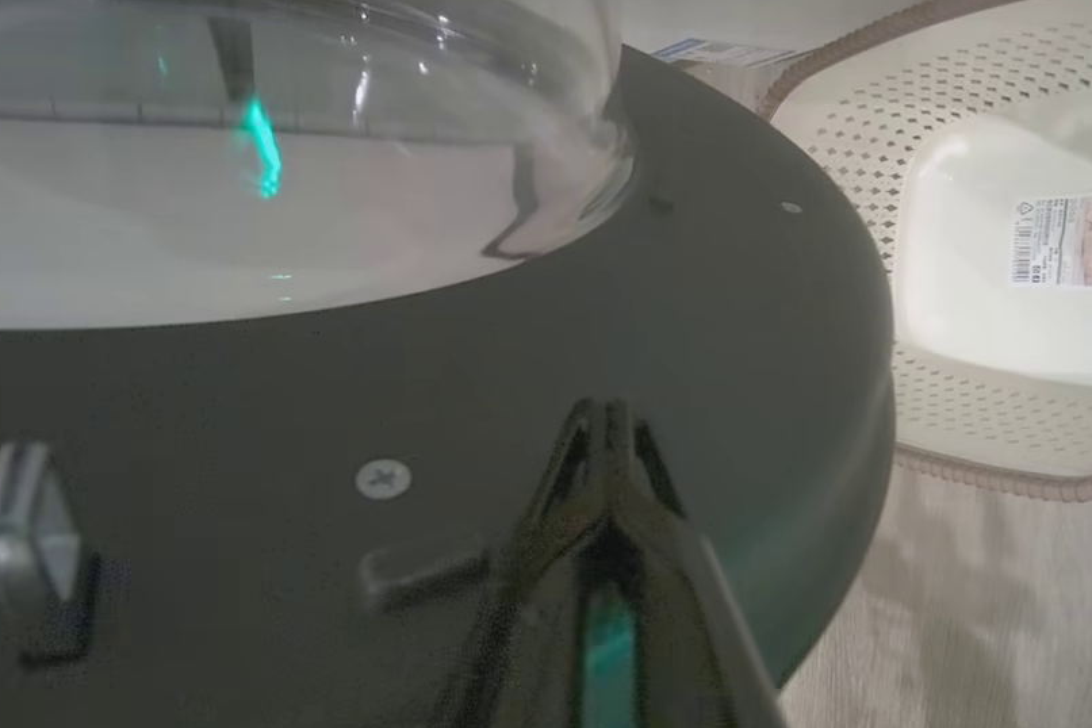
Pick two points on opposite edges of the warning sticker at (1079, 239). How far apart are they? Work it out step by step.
Physical size ≈ 5.9 cm
Opposite edges: (1079, 196), (1079, 286)
Apparent size = 286 - 196 = 90 px
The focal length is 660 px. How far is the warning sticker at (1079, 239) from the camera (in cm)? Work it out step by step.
Distance from the camera = focal length × physical size / apparent size = 660 × 5.9 / 90 = 43.3 cm
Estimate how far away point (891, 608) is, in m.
0.590
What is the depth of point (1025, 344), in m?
0.466
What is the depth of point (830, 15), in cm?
48.4
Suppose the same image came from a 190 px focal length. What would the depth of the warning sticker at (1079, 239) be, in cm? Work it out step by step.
Distance from the camera = focal length × physical size / apparent size = 190 × 5.9 / 90 = 12.5 cm
